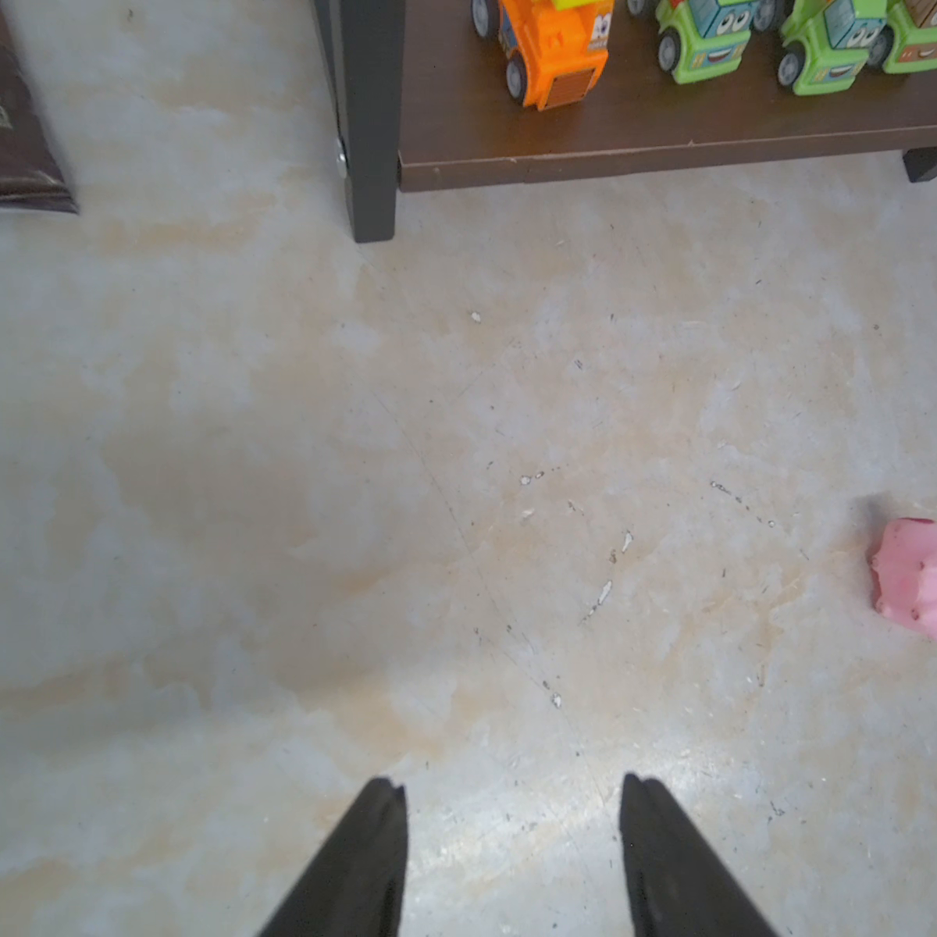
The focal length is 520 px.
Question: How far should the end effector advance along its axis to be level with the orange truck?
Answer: 132 mm

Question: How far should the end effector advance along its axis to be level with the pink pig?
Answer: 115 mm

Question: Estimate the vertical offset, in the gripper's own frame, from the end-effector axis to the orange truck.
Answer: up: 131 mm

